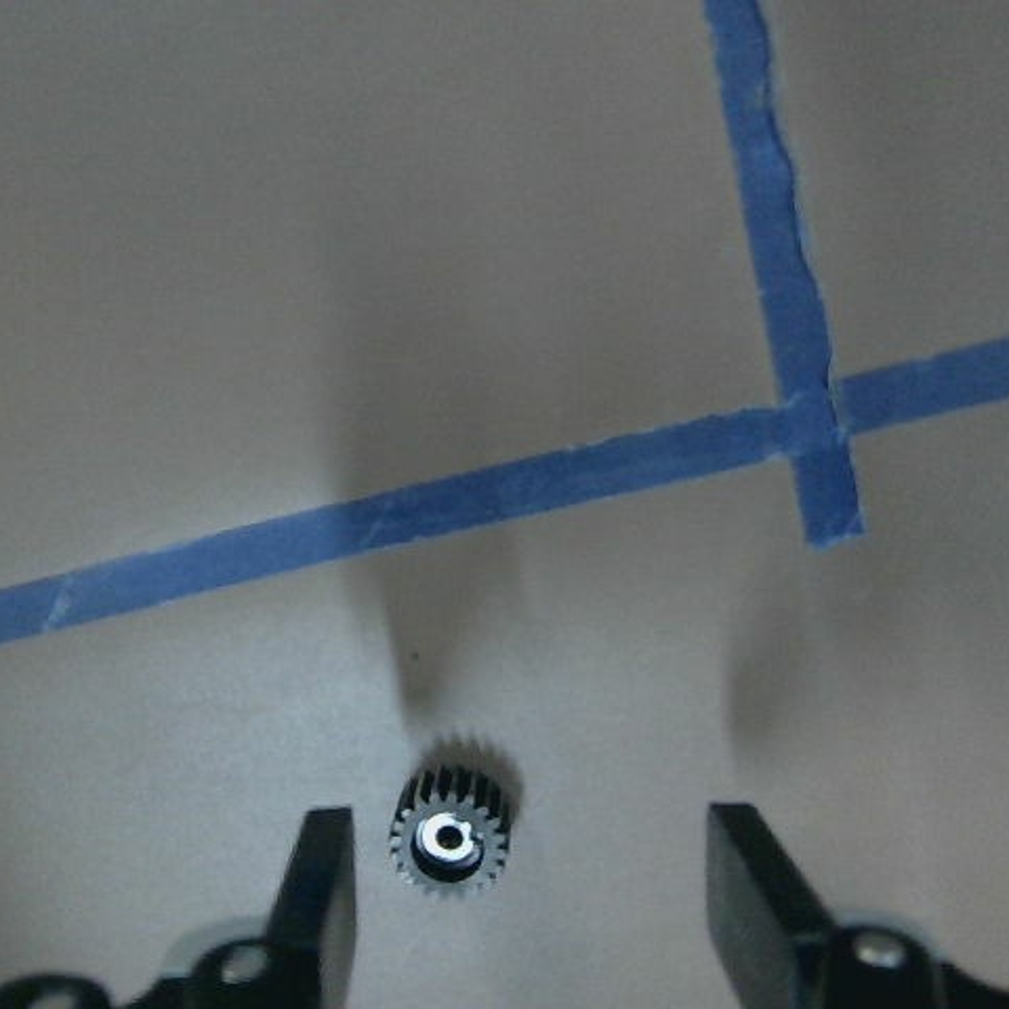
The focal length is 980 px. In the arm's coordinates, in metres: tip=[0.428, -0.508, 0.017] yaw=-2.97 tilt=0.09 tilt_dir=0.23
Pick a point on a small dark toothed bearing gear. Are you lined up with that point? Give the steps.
Small dark toothed bearing gear: at (455, 818)
Where the gripper would land: (530, 799)
Gap right in the picture ≈ -0.013 m
Gap up in the picture ≈ -0.002 m
Picture right, in the arm's axes = (cos(yaw), sin(yaw)) = (cos(-2.97), sin(-2.97)) = (-0.985, -0.171)
Picture up, in the arm's axes = (-sin(yaw), cos(yaw)) = (0.171, -0.985)
Move = gap right × picture right + gap up × picture up = -0.013 × (-0.985, -0.171) + (-0.002) × (0.171, -0.985) = (0.012, 0.004) m
Goal = tip + move = (0.428, -0.508) + (0.012, 0.004) = (0.440, -0.504) m
Distance to move = √(0.012² + 0.004²) = 0.013 m
Lined up (within 0.02 m)? 0.013 < 0.02, so yes
